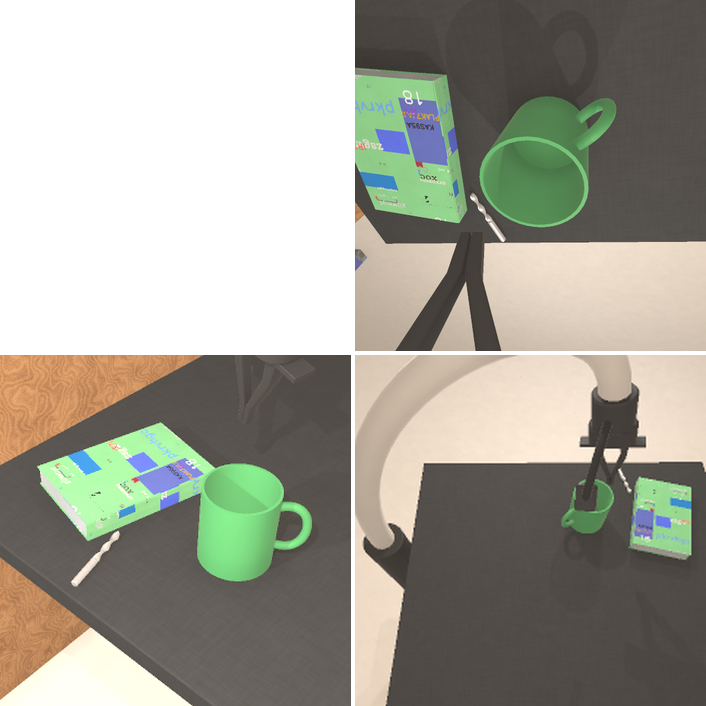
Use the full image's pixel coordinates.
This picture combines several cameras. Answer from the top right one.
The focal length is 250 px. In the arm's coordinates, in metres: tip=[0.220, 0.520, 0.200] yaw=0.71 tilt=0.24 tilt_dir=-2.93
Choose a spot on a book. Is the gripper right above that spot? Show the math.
Book: pixel (408, 144)
Where the gripper would land: (529, 125)
Offset right in the image ≈ -0.139 m
Offset up in the image ≈ -0.023 m
Image right, in the arm's axes = (cos(yaw), sin(yaw)) = (cos(0.71), sin(0.71)) = (0.758, 0.652)
Image up, in the arm's axes = (-sin(yaw), cos(yaw)) = (-0.652, 0.758)
Move = offset right · image right + offset up · image up = -0.139 · (0.758, 0.652) + (-0.023) · (-0.652, 0.758) = (-0.090, -0.108) m
New position = tip + move = (0.220, 0.520) + (-0.090, -0.108) = (0.130, 0.412) m
Distance to move = √((-0.090)² + (-0.108)²) = 0.141 m
Lined up (within 0.02 m)? 0.141 ≥ 0.02, so no
